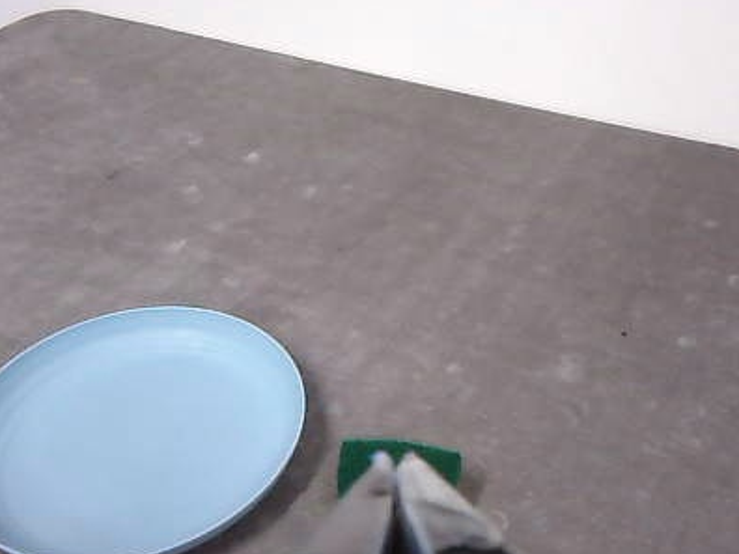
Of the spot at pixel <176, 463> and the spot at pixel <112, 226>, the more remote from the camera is the spot at pixel <112, 226>.
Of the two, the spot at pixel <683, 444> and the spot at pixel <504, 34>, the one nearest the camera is the spot at pixel <683, 444>.
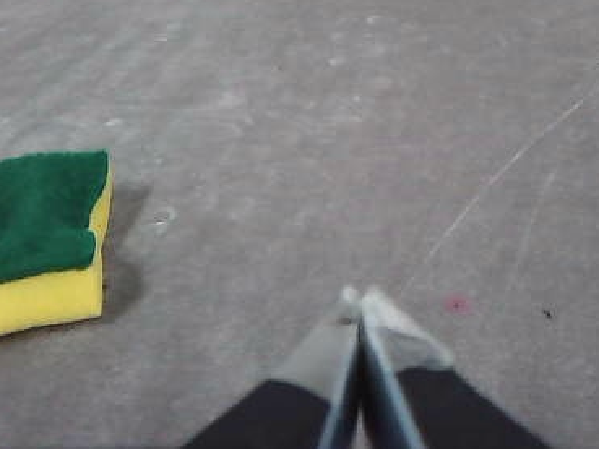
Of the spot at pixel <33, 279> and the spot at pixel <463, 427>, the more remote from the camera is the spot at pixel <33, 279>.
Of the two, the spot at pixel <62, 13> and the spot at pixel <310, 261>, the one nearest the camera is the spot at pixel <310, 261>.
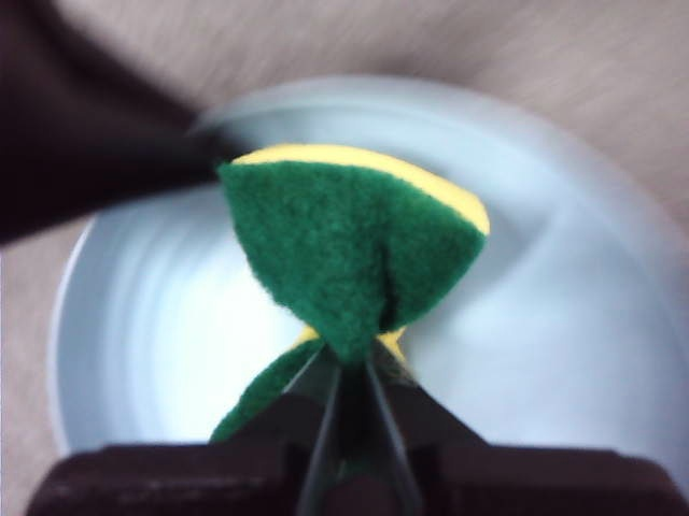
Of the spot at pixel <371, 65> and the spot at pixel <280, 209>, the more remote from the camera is the spot at pixel <371, 65>.
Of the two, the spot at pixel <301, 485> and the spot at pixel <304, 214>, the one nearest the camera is the spot at pixel <301, 485>.
